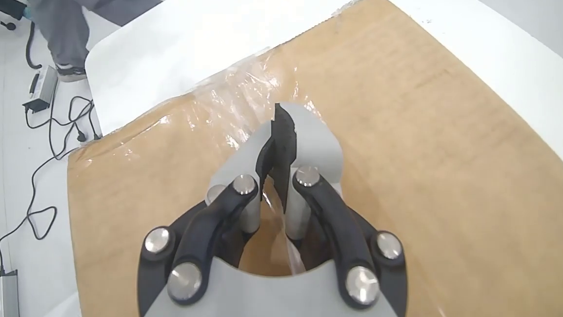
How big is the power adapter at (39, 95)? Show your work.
True size ≈ 27.7 cm
Opposite edges: (33, 112), (51, 67)
Size in the image = √((51 - 33)² + (112 - 67)²) = 48 px
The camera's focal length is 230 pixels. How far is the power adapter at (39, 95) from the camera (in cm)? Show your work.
Depth = focal length · true size / size in the image = 230 · 27.7 / 48 = 132.7 cm
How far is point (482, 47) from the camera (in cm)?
29.6
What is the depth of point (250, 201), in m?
0.08
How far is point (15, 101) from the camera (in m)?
1.32
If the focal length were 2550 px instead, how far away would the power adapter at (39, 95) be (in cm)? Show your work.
Depth = focal length · true size / size in the image = 2550 · 27.7 / 48 = 1471.6 cm
